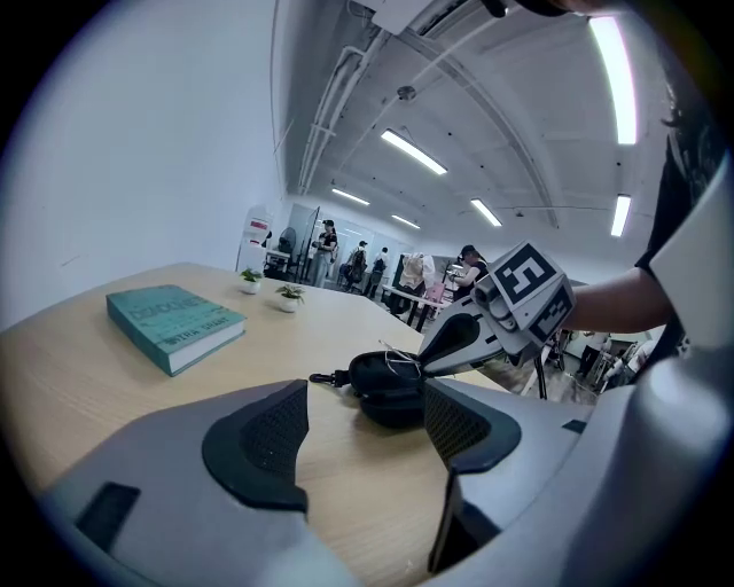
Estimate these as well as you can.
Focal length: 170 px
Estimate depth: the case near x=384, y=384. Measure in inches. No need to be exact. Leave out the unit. 10
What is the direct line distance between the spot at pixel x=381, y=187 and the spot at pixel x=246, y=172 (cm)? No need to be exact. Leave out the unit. 495
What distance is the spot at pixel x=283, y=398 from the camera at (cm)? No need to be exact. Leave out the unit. 7
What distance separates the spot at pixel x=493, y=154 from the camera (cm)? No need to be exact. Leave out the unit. 227
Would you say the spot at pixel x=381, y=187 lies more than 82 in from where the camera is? yes
